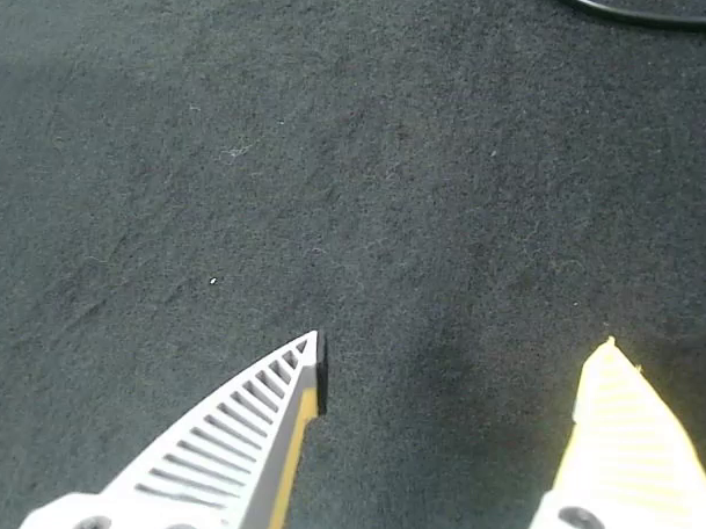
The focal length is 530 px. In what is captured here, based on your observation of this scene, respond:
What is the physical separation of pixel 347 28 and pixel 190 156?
0.259ft

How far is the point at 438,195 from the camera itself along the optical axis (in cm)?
17.7

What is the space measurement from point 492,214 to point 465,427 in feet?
0.219

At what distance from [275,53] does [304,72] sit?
1.7 cm

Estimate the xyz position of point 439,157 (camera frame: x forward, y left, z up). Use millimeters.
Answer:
(181, -30, 37)

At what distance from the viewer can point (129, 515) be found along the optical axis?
0.238ft

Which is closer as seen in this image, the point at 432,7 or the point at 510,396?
the point at 510,396

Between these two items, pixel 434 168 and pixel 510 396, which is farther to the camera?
pixel 434 168

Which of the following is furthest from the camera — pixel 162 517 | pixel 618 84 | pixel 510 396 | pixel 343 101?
pixel 343 101

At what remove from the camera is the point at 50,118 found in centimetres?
22.7

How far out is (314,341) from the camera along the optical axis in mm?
123

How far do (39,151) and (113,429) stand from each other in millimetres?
124

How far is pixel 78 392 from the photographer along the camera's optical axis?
0.601 ft

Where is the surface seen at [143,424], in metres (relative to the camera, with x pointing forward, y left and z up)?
(0.175, 0.069, -0.053)

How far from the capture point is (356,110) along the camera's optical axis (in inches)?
7.66

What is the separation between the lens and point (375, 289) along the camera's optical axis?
6.76 inches

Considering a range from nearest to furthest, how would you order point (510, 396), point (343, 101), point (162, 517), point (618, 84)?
point (162, 517) < point (510, 396) < point (618, 84) < point (343, 101)

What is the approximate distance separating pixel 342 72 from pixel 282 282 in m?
0.085

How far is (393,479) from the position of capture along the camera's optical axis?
15.3 cm

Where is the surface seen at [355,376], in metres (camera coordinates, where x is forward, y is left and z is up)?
(0.164, -0.001, -0.035)

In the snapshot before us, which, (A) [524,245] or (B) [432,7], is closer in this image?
(A) [524,245]

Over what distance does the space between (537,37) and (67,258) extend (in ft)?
0.628

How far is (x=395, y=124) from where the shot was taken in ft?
0.620
